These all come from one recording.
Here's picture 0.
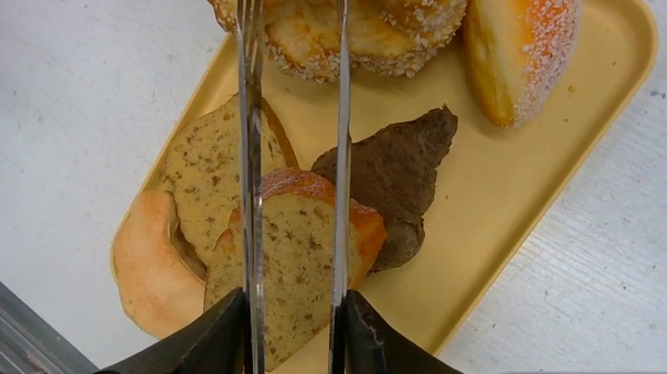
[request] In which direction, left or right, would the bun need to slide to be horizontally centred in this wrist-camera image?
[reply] Left
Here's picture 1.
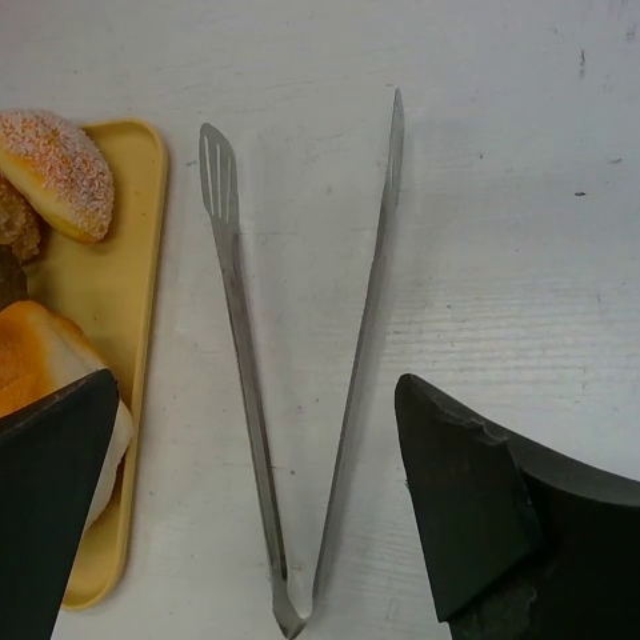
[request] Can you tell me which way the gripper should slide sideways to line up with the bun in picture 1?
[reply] Left
